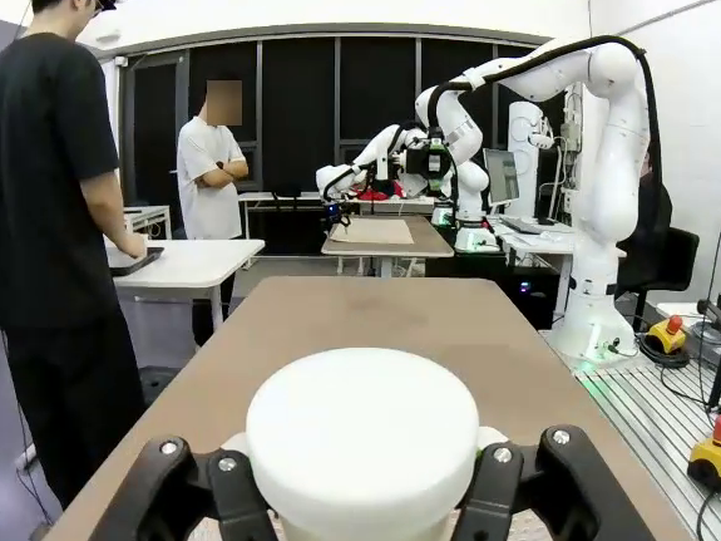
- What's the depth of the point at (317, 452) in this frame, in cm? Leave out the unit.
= 8.9
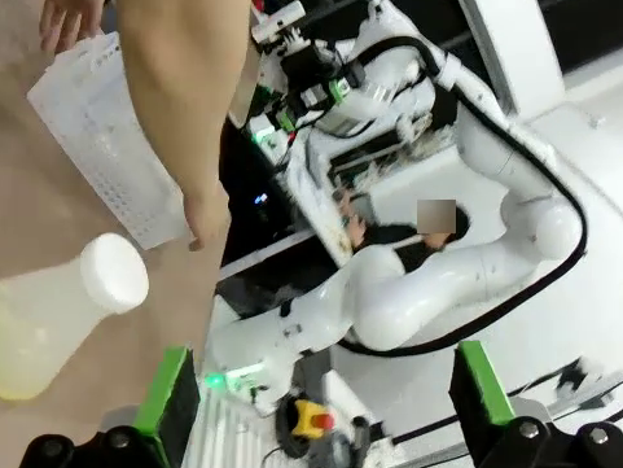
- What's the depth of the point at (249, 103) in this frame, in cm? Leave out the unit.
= 191.8
